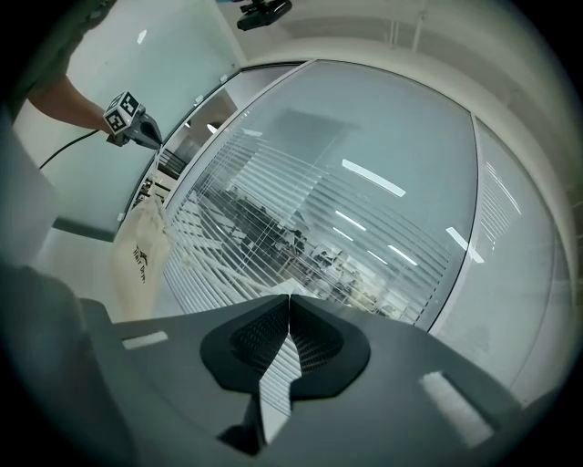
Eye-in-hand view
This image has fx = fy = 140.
More than 18 cm between the camera and point column 376, row 167?
A: No B: Yes

B

More than 30 cm between the camera and point column 281, row 169?
A: Yes B: No

A

More than 100 cm between the camera and point column 320, row 186?
A: No B: Yes

A

More than 21 cm between the camera and point column 303, row 209?
A: No B: Yes

B

More than 20 cm between the camera and point column 367, row 282?
A: Yes B: No

A

More than 23 cm between the camera and point column 323, row 119?
A: No B: Yes

B

Depth reading at point column 376, row 279?
A: 85.9 cm B: 29.5 cm C: 50.3 cm

B

